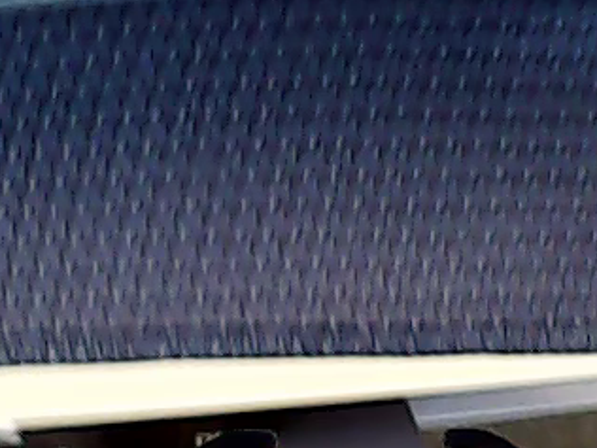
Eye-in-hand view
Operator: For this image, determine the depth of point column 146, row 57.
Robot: The camera is 26.2 centimeters from point column 146, row 57.
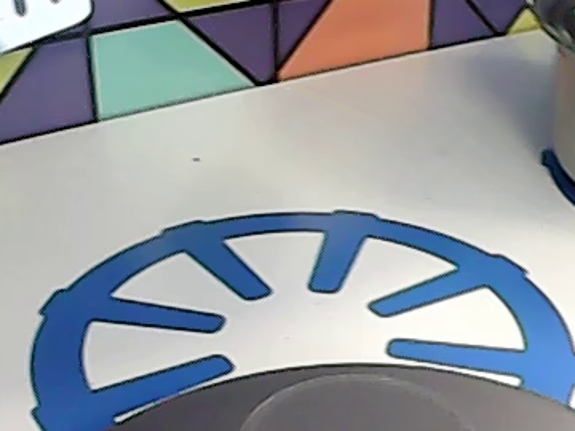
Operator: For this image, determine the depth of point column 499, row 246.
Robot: The camera is 22.2 centimeters from point column 499, row 246.
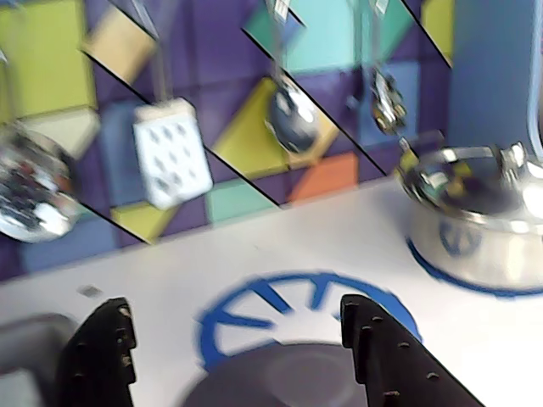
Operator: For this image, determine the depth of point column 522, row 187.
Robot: The camera is 27.4 centimeters from point column 522, row 187.
